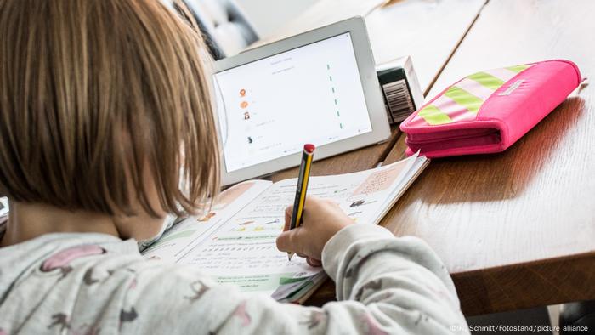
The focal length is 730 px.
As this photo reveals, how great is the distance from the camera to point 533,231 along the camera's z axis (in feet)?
2.19

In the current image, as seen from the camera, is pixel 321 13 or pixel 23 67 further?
pixel 321 13

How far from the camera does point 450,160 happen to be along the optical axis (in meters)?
0.93

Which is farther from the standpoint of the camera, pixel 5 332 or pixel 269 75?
pixel 269 75

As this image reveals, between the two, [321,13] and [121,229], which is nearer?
[121,229]

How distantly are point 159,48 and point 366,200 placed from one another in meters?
0.34

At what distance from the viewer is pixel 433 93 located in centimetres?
126

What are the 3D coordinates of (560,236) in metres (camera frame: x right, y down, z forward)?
(0.23, 0.06, 0.64)

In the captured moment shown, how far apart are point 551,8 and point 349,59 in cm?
72

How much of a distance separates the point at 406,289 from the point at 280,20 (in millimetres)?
4045

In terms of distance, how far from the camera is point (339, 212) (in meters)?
0.76

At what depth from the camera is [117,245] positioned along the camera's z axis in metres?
0.64

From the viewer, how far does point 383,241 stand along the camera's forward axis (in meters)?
0.65

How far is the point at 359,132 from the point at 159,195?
20.8 inches

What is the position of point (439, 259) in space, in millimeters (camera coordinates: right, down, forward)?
(124, 81, 642)

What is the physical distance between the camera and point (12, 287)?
0.56m

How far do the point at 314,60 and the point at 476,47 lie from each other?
479 mm

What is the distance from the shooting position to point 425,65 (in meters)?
1.50

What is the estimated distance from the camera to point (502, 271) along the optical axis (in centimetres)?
63

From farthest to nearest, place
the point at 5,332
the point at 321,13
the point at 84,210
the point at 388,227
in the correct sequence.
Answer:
1. the point at 321,13
2. the point at 388,227
3. the point at 84,210
4. the point at 5,332

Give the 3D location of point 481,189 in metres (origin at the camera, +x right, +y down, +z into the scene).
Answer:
(0.20, 0.02, 0.81)

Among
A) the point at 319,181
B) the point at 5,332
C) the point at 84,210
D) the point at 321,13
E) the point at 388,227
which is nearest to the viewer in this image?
the point at 5,332

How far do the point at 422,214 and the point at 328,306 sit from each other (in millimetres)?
248
